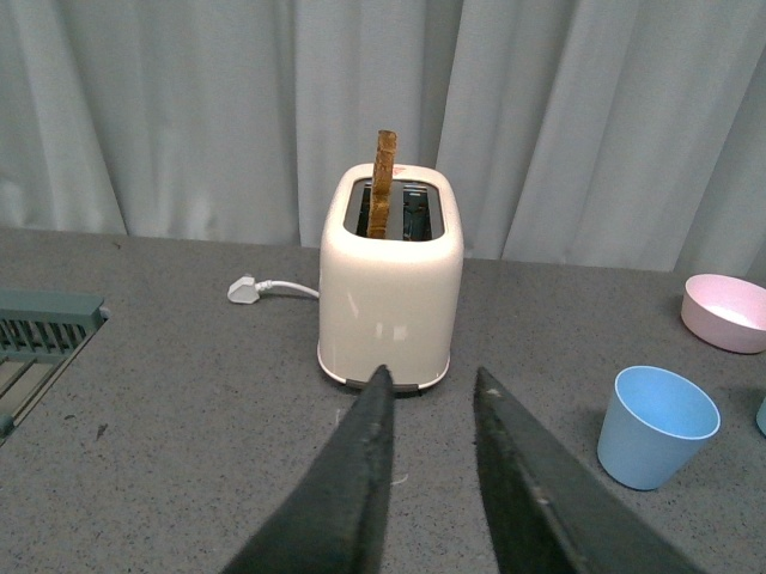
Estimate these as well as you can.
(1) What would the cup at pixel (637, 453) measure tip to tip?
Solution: It comes to about 10.3cm.
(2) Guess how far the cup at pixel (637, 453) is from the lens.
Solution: Maybe 37.5cm.
